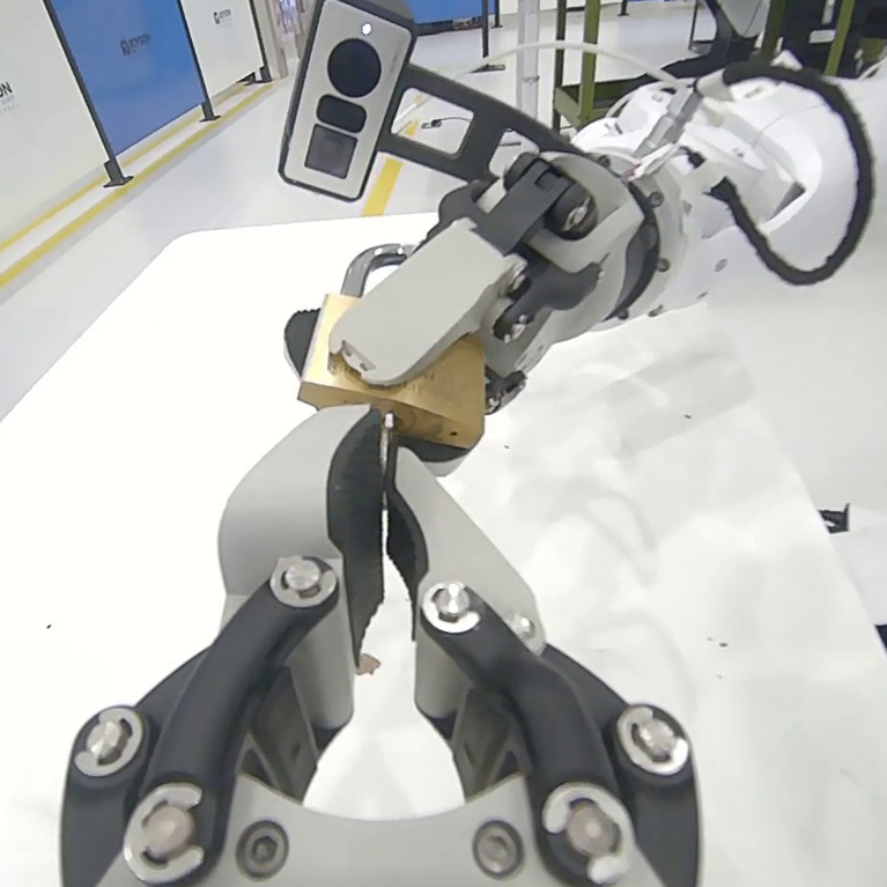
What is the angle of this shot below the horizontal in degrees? 43 deg
